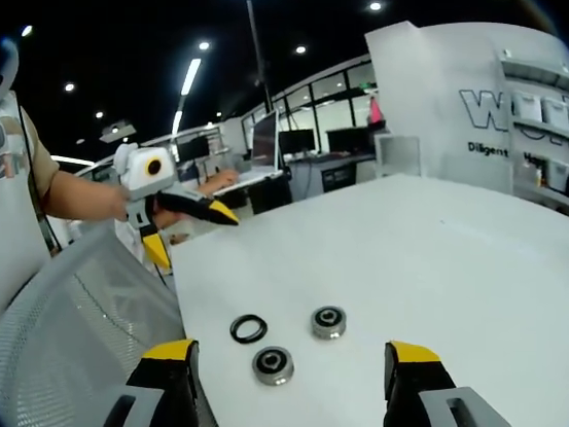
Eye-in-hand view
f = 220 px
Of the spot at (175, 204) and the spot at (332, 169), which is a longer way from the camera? The spot at (332, 169).
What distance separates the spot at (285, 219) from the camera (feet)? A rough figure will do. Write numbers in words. Two feet.
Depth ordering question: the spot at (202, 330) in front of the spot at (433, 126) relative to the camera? Yes.
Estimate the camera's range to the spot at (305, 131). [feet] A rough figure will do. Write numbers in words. Nine feet.
